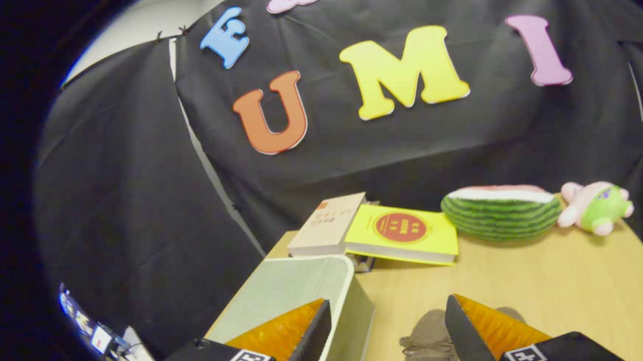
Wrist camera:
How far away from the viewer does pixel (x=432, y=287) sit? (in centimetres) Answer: About 42.4 cm
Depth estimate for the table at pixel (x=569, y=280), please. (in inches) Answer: About 9.3 in
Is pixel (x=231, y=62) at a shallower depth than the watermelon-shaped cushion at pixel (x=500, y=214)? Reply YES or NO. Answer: NO
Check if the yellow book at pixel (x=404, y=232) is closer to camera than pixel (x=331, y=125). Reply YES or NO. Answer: YES
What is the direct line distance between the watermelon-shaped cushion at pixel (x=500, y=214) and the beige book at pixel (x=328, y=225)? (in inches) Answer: About 17.5 in
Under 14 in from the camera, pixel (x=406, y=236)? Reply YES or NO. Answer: NO
